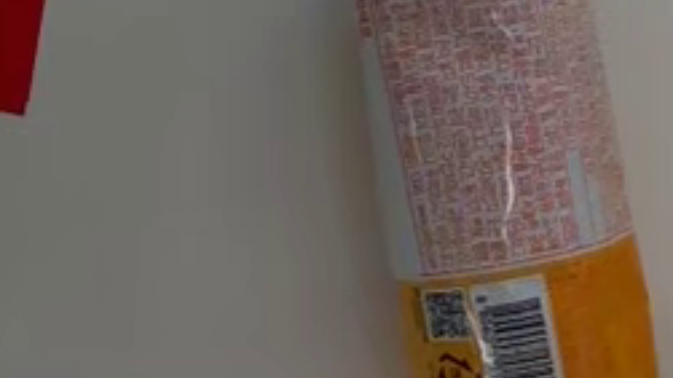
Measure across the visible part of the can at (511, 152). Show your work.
Actual size ≈ 5.0 cm
Edges: (378, 178), (615, 133)
Size in pixels = sqrt((615 - 378)^2 + (178 - 133)^2) = 241 px
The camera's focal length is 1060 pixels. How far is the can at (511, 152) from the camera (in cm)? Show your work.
Depth = focal length * actual size / size in pixels = 1060 * 5.0 / 241 = 22.0 cm
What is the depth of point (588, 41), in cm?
21.7
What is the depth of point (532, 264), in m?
0.206
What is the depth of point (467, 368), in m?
0.211
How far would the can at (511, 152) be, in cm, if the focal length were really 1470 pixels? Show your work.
Depth = focal length * actual size / size in pixels = 1470 * 5.0 / 241 = 30.5 cm
